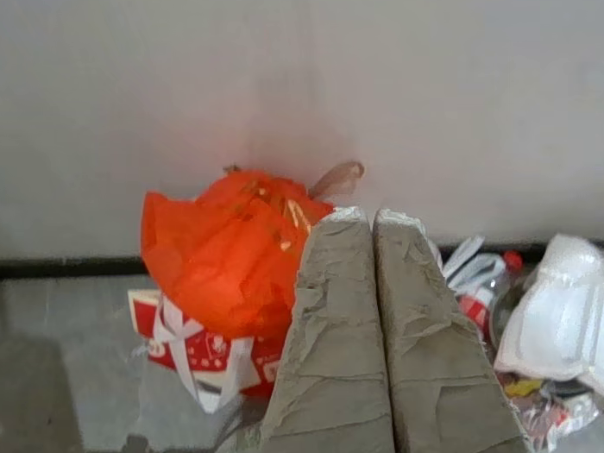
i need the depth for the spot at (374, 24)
54.1 cm.
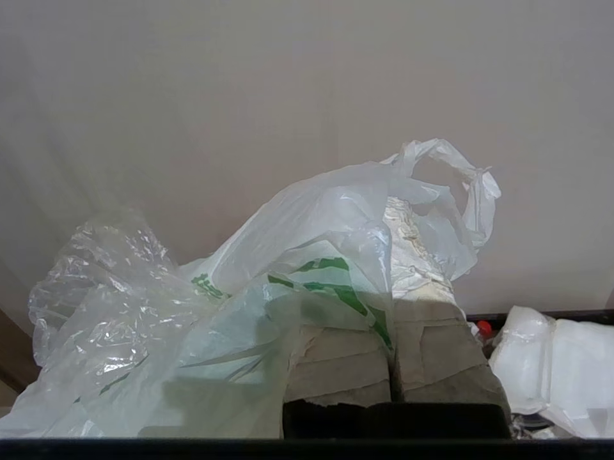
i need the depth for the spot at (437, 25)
47.7 cm.
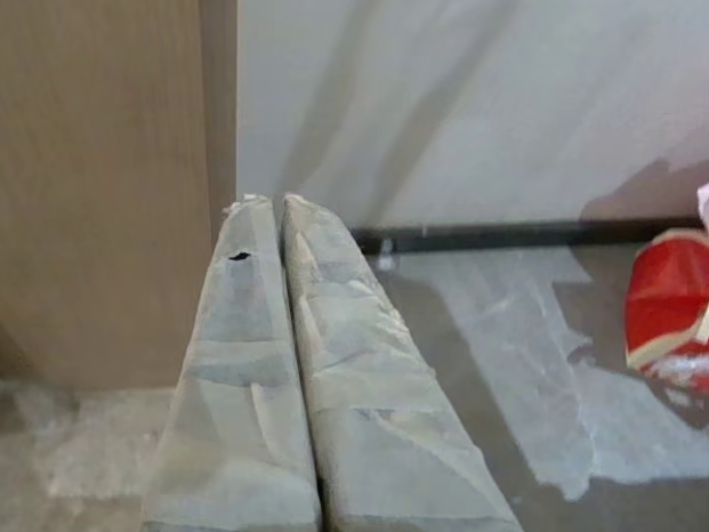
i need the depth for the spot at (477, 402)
82.2 cm.
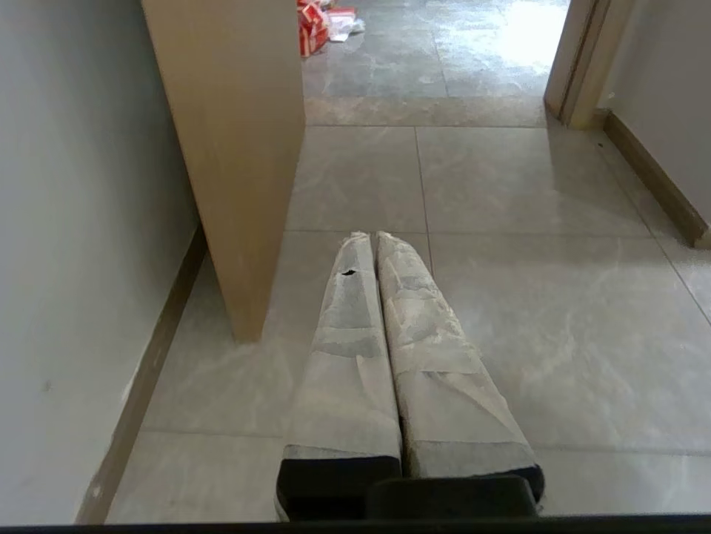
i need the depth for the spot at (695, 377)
99.3 cm.
